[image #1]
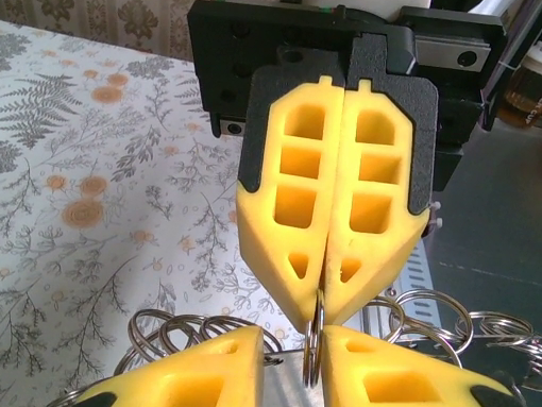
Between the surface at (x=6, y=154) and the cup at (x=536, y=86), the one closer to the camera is the surface at (x=6, y=154).
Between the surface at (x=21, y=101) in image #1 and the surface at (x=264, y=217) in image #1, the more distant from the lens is the surface at (x=21, y=101) in image #1.
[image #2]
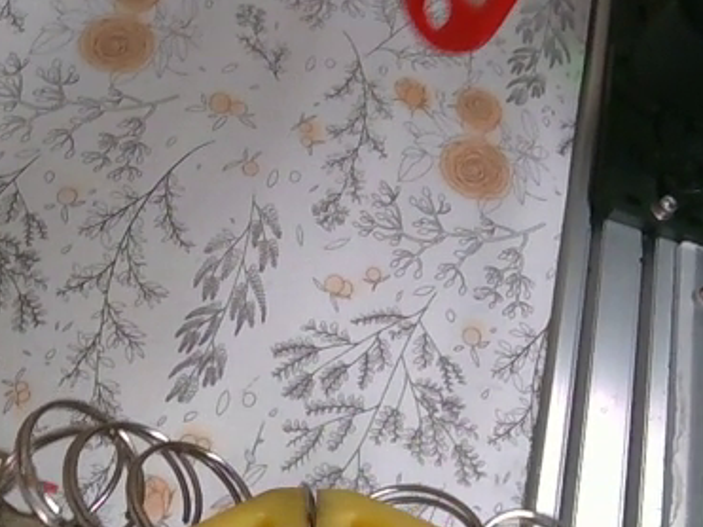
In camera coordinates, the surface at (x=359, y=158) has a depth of 38.7 cm.
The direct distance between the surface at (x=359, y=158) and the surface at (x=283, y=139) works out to 4.1 cm.
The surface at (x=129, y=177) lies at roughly 35.2 cm from the camera.
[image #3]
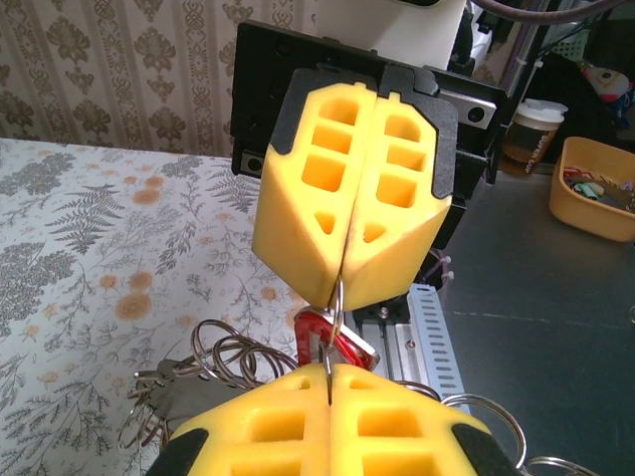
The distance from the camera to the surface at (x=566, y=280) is 57.5 cm.
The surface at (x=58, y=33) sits 64.8 cm from the camera.
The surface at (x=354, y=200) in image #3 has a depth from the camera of 9.6 cm.
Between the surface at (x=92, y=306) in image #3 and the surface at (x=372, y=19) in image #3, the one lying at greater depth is the surface at (x=92, y=306) in image #3.
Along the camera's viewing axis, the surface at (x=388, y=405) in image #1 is 6.1 cm out.
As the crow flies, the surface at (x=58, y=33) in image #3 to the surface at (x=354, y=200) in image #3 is 77.7 cm.
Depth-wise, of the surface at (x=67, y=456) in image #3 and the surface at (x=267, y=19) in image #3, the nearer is the surface at (x=67, y=456) in image #3.
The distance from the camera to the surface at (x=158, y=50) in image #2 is 38.9 cm.
